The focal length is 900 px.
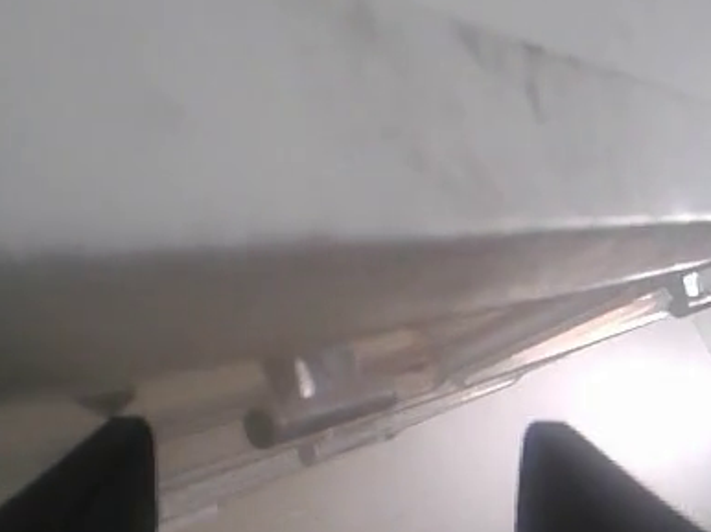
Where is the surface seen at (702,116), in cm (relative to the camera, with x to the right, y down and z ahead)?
(5.1, -2.2, 13.4)

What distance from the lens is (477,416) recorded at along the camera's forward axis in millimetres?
490

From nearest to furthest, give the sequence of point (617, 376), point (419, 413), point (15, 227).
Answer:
point (15, 227)
point (419, 413)
point (617, 376)

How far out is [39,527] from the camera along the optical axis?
0.08 meters

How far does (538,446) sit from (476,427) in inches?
15.01

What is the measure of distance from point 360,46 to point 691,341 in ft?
2.54

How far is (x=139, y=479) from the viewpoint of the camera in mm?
108

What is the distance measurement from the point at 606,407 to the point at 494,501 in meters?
0.17

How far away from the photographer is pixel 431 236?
6.2 centimetres

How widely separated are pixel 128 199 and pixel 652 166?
78 millimetres

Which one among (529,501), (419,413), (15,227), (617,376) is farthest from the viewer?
(617,376)

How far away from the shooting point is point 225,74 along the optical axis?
5.2 cm

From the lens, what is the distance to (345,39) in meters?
0.06

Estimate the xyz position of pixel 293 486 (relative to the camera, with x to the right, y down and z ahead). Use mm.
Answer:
(-25, 91, 372)

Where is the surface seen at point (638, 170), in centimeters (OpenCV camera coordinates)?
(3.1, -1.1, 10.1)

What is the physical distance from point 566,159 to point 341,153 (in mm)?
36

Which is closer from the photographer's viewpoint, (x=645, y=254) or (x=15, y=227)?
(x=15, y=227)

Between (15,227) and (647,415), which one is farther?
(647,415)

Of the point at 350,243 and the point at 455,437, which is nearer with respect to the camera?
the point at 350,243

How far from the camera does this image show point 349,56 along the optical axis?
0.06m

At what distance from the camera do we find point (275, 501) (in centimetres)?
36.1

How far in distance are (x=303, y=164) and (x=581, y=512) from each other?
60 millimetres

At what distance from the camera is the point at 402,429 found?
1.436 feet
